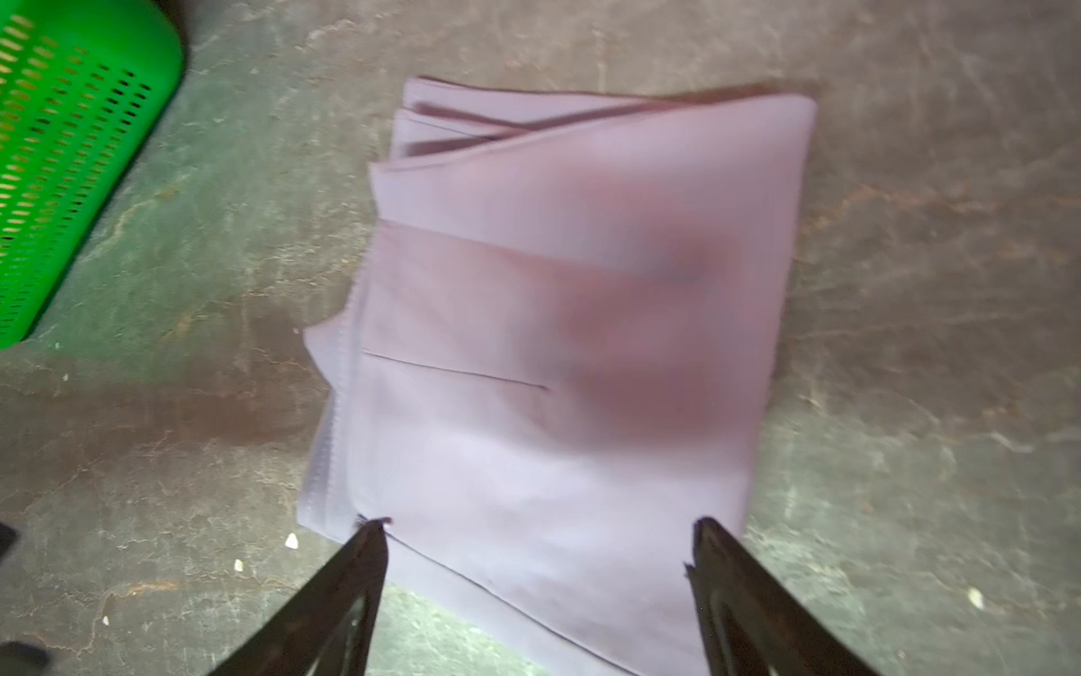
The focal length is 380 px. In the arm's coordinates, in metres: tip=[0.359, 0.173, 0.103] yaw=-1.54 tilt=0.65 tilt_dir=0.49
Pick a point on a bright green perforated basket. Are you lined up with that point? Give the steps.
Bright green perforated basket: at (92, 59)
Where the gripper would land, going straight down: (580, 488)
Offset right in the picture ≈ -0.309 m
Offset up in the picture ≈ 0.226 m
Picture right, in the arm's axes = (cos(yaw), sin(yaw)) = (cos(-1.54), sin(-1.54)) = (0.031, -1.000)
Picture up, in the arm's axes = (-sin(yaw), cos(yaw)) = (1.000, 0.031)
Move = offset right * picture right + offset up * picture up = -0.309 * (0.031, -1.000) + 0.226 * (1.000, 0.031) = (0.216, 0.316) m
New position = tip + move = (0.359, 0.173) + (0.216, 0.316) = (0.575, 0.489) m
Distance to move = sqrt(0.216^2 + 0.316^2) = 0.383 m
Lined up (within 0.02 m)? 0.383 >= 0.02, so no
